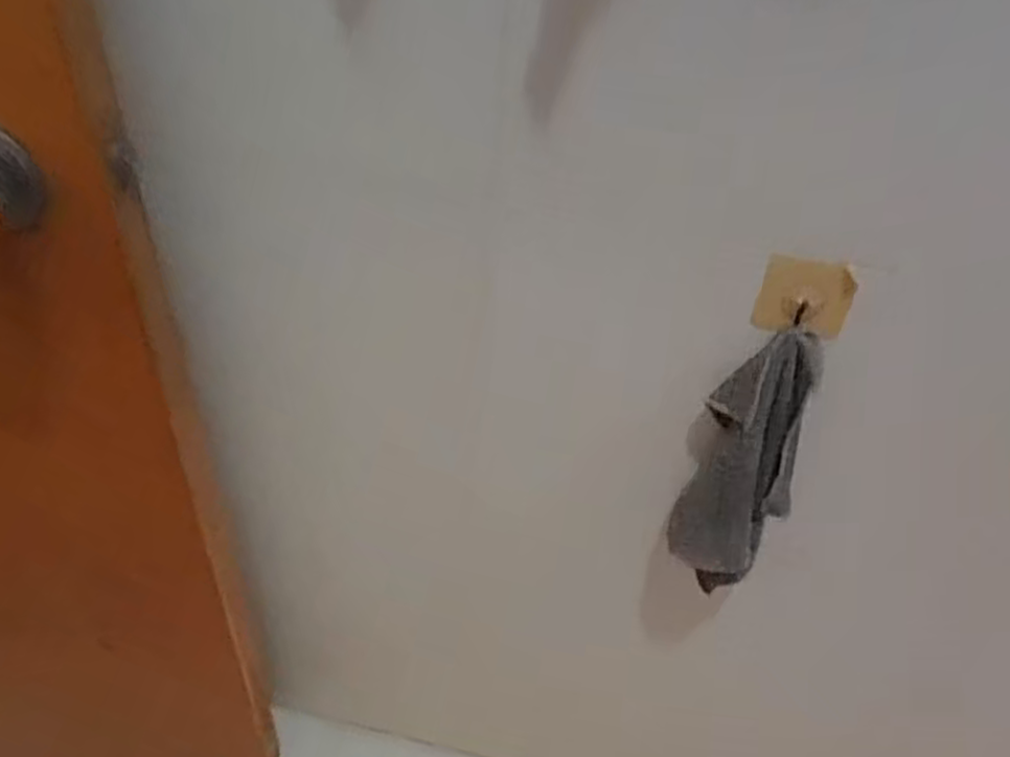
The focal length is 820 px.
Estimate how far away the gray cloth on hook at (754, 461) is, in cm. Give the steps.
Opposite edges: (789, 328), (707, 592)
True size: about 21.2 cm
Size in the image = sqrt((789 - 707)^2 + (592 - 328)^2) = 276 px
Depth = focal length * true size / size in the image = 820 * 21.2 / 276 = 63.0 cm
